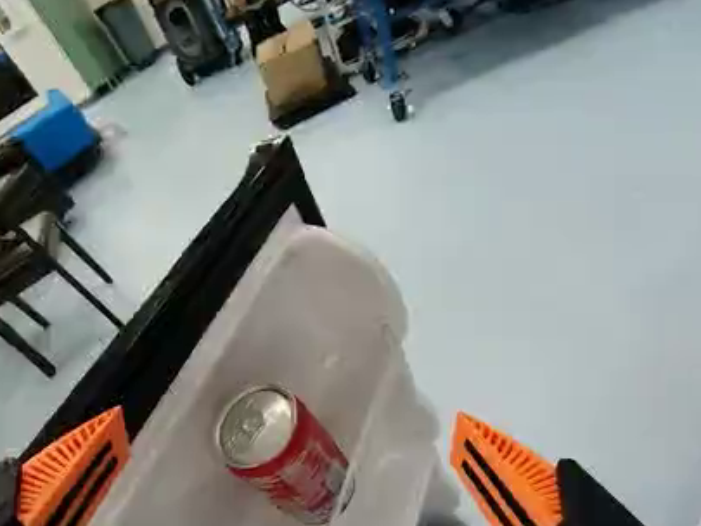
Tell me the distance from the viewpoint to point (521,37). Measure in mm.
Roughly 2472 mm

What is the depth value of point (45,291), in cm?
Roughly 212.6 cm

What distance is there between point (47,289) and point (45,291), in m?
Roughly 0.014 m

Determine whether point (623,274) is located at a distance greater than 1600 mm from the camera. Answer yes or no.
No

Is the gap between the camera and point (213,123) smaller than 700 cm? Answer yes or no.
Yes

